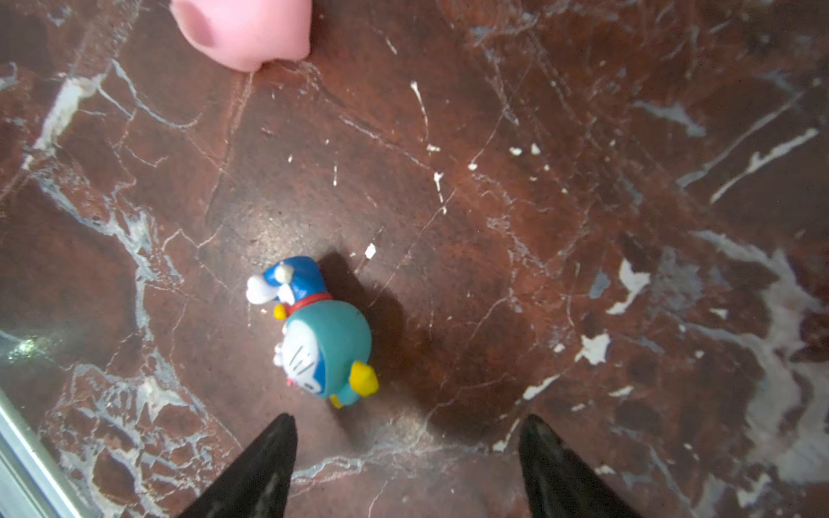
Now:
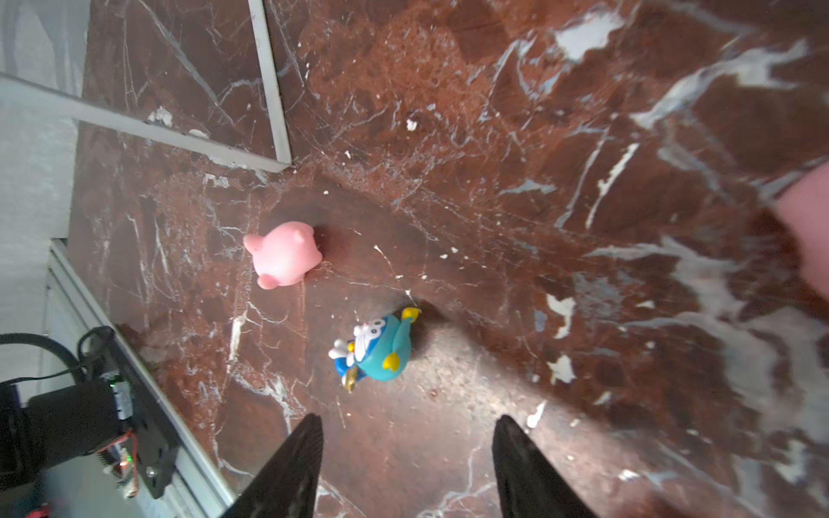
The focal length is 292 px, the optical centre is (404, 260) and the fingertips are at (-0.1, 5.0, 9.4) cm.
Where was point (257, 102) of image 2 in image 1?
out of view
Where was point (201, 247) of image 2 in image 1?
out of view
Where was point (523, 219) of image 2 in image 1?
[646, 154]
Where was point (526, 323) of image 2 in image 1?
[581, 282]
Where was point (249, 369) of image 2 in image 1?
[79, 180]
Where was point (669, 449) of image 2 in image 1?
[657, 456]
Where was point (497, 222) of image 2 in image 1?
[611, 141]
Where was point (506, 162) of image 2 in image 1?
[665, 64]
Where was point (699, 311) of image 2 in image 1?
[763, 338]
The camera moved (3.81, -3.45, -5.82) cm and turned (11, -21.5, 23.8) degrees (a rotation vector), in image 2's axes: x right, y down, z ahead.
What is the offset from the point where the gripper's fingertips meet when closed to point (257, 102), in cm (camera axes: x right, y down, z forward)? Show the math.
In image 1: out of view, so can't triangulate
Depth ≈ 20.8 cm
Right of the camera ≈ -10.4 cm
Down from the camera ≈ -10.6 cm
From the fingertips = (right, down, depth) - fingertips = (-10.4, -10.6, 20.8) - (-0.1, 5.0, 9.4) = (-10.3, -15.6, 11.4) cm
If I closed now, would that point be between the fingertips? no
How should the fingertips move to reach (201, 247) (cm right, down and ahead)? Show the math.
In image 1: out of view, so can't triangulate
Depth ≈ 24.9 cm
Right of the camera = (x - centre x) * depth / focal length = (201 - 404) * 24.9 / 292 = -17.3 cm
Down from the camera = (y - centre y) * depth / focal length = (247 - 260) * 24.9 / 292 = -1.1 cm
From the fingertips = (right, down, depth) - fingertips = (-17.3, -1.1, 24.9) - (-0.1, 5.0, 9.4) = (-17.2, -6.1, 15.5) cm
If I closed now, would that point be between the fingertips? no
